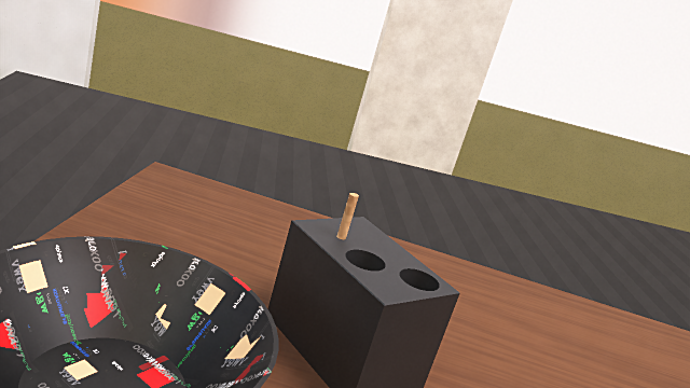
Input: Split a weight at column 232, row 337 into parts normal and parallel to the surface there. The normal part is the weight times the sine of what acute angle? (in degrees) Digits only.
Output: 41
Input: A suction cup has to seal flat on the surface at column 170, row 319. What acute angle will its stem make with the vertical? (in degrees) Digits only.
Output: 47
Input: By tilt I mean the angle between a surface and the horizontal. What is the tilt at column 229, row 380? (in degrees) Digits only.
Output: 48
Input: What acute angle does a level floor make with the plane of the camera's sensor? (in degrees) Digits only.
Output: 69
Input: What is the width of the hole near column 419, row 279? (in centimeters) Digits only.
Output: 2.4
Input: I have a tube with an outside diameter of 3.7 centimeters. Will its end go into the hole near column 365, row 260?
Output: no
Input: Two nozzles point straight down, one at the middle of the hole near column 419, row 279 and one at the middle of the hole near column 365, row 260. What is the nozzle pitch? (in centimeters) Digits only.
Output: 3.3
